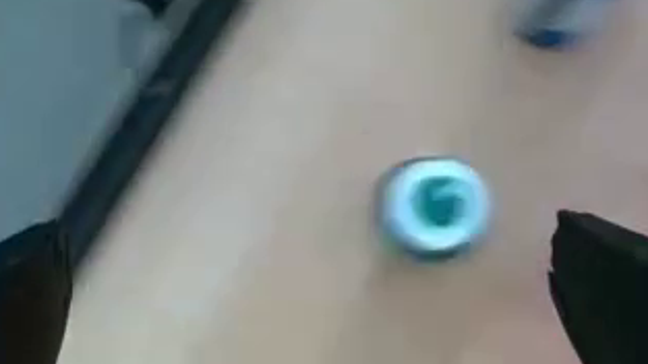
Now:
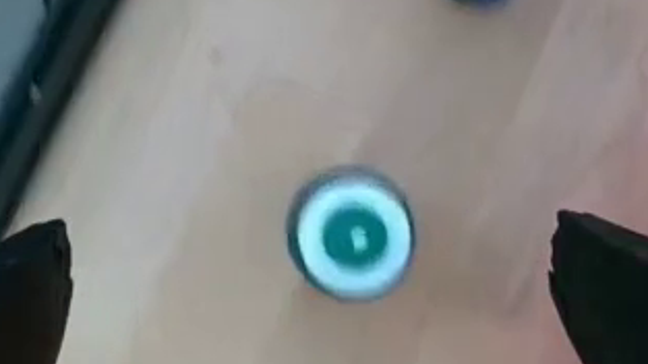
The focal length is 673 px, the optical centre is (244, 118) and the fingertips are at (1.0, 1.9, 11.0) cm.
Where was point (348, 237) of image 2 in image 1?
[435, 201]
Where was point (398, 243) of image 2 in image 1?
[478, 206]
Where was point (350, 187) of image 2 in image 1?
[439, 162]
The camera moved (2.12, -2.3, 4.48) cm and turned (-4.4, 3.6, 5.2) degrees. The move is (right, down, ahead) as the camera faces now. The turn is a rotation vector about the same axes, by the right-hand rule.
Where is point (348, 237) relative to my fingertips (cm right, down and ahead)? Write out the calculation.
Match in image 1: (435, 201)
Lens distortion: small
Corrected for the turn = (435, 201) rotated by (4.4, -3.6, -5.2) degrees = (393, 133)
Shift in y = 133 - 237 = -104 px
Pixels from centre = 133 - 118 = 15 px
Depth = (focal length * move down - pixels from centre * move ahead) / shift = (673 * (-2.3) - 15 * 4.48) / (-104) = (-1547.9 - 67.2) / (-104) = -1615.1 / (-104) = 15.5 cm
Right of the camera = (x - centre x) * depth / focal length = (348 - 244) * 15.5 / 673 = 2.4 cm
Down from the camera = (y - centre y) * depth / focal length = (237 - 118) * 15.5 / 673 = 2.7 cm
From the fingertips = (right, down, depth) - fingertips = (2.4, 2.7, 15.5) - (1.0, 1.9, 11.0) = (1.4, 0.8, 4.5) cm
Between the fingers? no
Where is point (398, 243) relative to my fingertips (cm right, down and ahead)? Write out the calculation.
Match in image 1: (478, 206)
Lens distortion: small
Corrected for the turn = (478, 206) rotated by (4.4, -3.6, -5.2) degrees = (435, 134)
Shift in y = 134 - 243 = -109 px
Pixels from centre = 134 - 118 = 16 px
Depth = (focal length * move down - pixels from centre * move ahead) / shift = (673 * (-2.3) - 16 * 4.48) / (-109) = (-1547.9 - 71.68) / (-109) = -1619.58 / (-109) = 14.9 cm
Right of the camera = (x - centre x) * depth / focal length = (398 - 244) * 14.9 / 673 = 3.4 cm
Down from the camera = (y - centre y) * depth / focal length = (243 - 118) * 14.9 / 673 = 2.8 cm
From the fingertips = (right, down, depth) - fingertips = (3.4, 2.8, 14.9) - (1.0, 1.9, 11.0) = (2.4, 0.9, 3.9) cm
Between the fingers? no
